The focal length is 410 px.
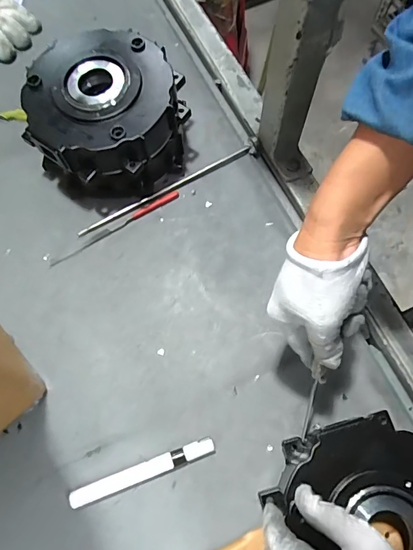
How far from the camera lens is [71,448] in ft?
1.35

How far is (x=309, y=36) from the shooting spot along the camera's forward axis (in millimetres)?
360

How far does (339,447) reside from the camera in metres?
0.36

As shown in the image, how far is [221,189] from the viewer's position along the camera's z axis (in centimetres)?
51.4

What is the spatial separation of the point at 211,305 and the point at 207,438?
141mm

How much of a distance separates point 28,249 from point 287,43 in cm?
36.1

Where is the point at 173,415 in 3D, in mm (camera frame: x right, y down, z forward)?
(-34, 144, 421)

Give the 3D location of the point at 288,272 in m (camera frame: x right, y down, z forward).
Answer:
(0.061, -0.002, 0.305)

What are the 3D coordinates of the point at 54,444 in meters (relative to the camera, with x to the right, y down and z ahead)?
(-0.153, 0.171, 0.413)

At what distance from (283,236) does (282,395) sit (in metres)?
0.18

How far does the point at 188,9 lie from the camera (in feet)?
2.01

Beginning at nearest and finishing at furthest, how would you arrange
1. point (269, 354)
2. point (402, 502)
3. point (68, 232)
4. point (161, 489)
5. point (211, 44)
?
point (402, 502) < point (161, 489) < point (269, 354) < point (68, 232) < point (211, 44)

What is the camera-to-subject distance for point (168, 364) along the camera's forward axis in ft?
1.44

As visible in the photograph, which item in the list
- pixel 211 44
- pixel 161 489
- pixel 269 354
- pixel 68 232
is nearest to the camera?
pixel 161 489

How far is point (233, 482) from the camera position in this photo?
0.40 m

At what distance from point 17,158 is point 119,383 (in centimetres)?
33.6

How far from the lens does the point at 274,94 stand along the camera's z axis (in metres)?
0.44

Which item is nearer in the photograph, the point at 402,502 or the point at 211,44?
the point at 402,502

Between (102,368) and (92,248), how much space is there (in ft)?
0.47

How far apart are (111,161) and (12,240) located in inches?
6.25

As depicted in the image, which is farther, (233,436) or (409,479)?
(233,436)

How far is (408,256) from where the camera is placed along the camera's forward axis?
51.38 inches
